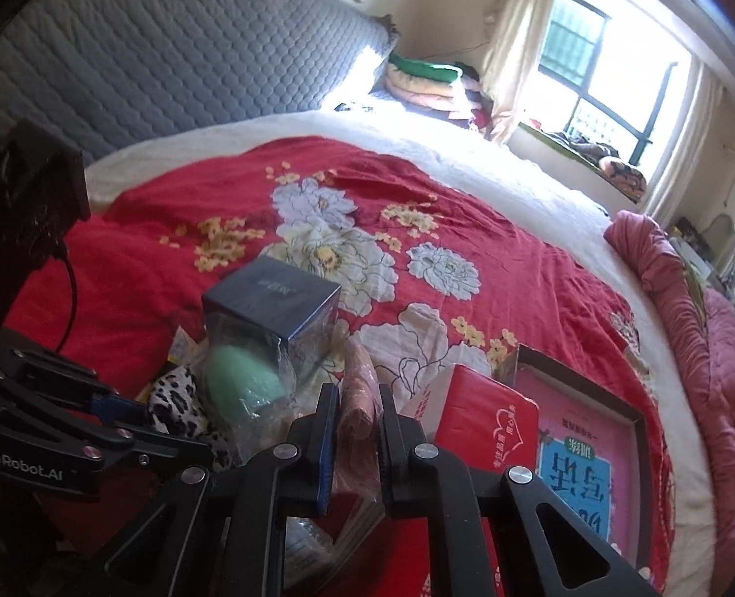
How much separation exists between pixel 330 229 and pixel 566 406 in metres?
0.357

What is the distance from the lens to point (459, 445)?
12.2 cm

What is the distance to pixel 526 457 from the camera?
12.5 cm

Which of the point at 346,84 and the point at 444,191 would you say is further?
the point at 346,84

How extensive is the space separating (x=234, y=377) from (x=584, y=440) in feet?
1.065

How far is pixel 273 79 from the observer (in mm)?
774

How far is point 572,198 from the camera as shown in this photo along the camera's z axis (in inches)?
46.12

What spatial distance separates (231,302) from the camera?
0.600 feet

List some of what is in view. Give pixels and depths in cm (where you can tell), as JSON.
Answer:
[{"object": "wide bed", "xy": [536, 184], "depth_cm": 105.3}, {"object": "grey quilted headboard", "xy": [168, 61]}, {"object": "curtained window", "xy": [605, 90]}]

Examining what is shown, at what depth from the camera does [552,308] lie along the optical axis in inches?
15.25

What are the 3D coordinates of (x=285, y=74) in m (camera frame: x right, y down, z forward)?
(-0.273, -0.779, 0.811)

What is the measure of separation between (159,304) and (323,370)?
0.164 meters

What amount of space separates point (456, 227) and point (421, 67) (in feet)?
5.170

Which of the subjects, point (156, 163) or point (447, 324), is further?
point (156, 163)

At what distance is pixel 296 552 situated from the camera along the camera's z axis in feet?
0.346

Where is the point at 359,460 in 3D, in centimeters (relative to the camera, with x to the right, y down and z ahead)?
(-0.3, 6.0, 10.2)

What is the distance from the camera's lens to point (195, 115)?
59.0 cm

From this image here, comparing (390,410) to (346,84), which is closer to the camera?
(390,410)
